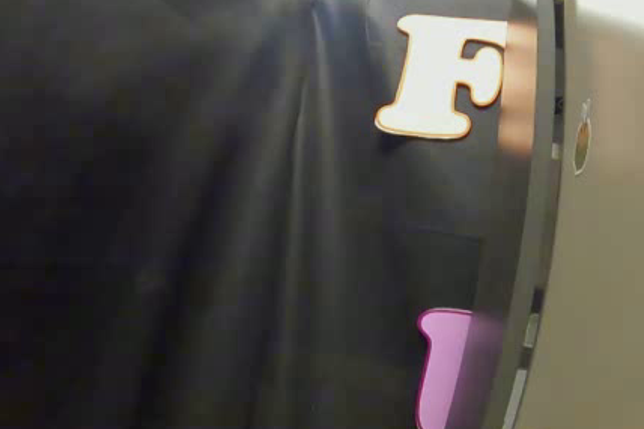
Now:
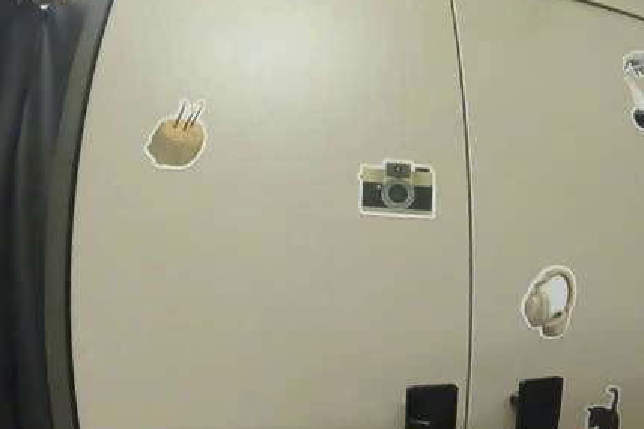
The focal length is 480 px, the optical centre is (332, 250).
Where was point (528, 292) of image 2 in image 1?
out of view
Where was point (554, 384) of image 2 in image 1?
out of view
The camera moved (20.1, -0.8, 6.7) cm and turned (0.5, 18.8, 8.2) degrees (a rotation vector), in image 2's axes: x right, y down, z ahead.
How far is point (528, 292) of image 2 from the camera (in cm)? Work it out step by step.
In image 1: out of view, so can't triangulate
Depth by eye ≈ 26.7 cm
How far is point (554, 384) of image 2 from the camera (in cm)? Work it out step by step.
In image 1: out of view, so can't triangulate
Depth by eye ≈ 22.9 cm
